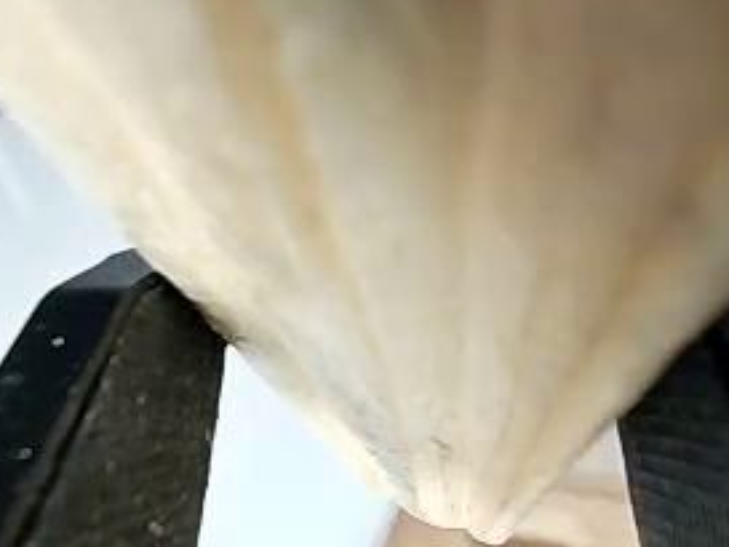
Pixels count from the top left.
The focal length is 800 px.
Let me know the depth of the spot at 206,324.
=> 86 millimeters.
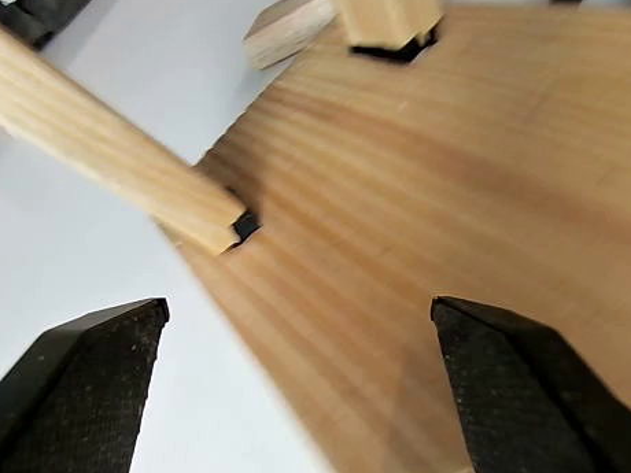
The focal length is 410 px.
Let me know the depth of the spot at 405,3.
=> 164 millimeters.
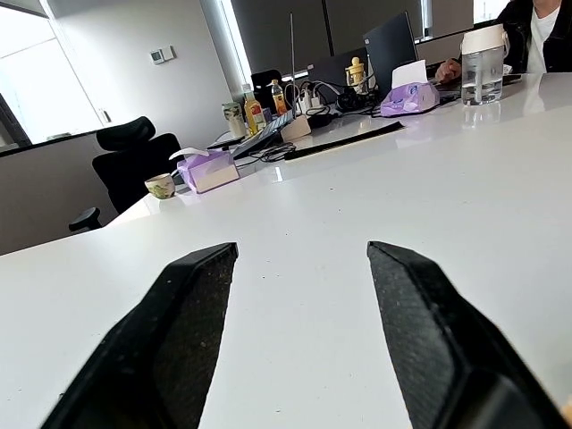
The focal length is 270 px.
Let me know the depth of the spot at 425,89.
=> 670 millimeters.
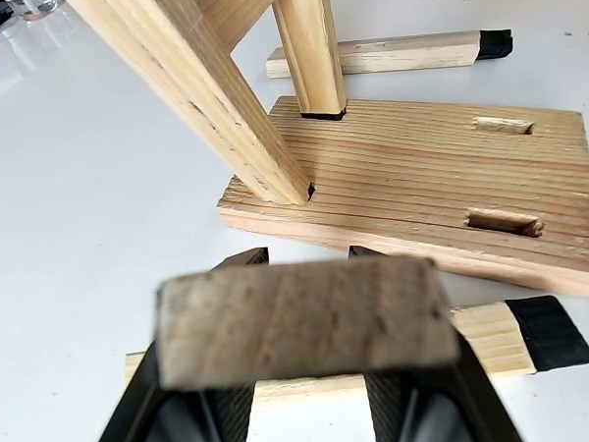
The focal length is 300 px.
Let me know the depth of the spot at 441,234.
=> 176 millimeters.
